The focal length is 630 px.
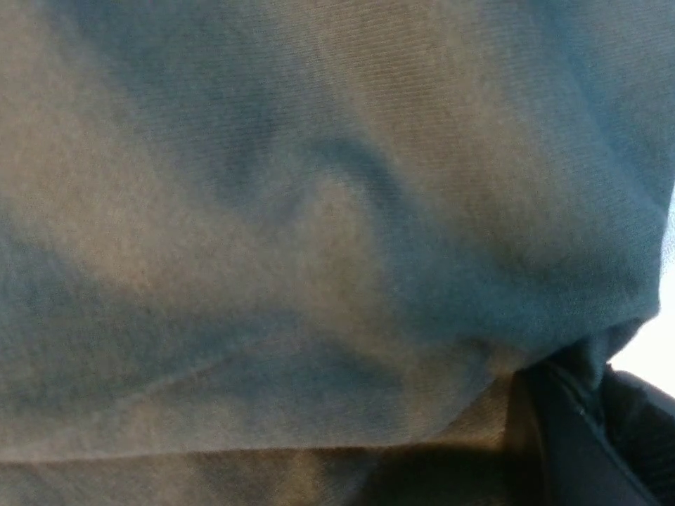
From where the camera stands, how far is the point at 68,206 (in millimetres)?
112

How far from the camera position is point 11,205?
0.366ft

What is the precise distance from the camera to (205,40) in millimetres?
116

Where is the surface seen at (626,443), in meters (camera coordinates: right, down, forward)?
(0.044, 0.029, 0.098)

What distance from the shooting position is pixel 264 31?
119 mm

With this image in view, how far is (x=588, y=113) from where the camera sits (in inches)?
5.22

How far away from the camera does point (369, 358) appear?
130 mm

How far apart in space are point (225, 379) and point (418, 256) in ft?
0.15

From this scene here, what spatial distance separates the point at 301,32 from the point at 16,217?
2.45 inches

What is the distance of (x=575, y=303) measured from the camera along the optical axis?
131mm

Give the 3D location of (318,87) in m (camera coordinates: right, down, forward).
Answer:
(-0.004, -0.032, 0.125)

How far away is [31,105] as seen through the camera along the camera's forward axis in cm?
11.0

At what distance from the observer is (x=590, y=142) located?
13.1 centimetres

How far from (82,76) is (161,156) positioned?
0.02 metres

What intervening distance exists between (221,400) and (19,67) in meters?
0.07

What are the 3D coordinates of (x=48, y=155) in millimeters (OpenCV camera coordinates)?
(-51, -17, 111)

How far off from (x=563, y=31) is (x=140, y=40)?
0.274ft

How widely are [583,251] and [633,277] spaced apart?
0.01 meters
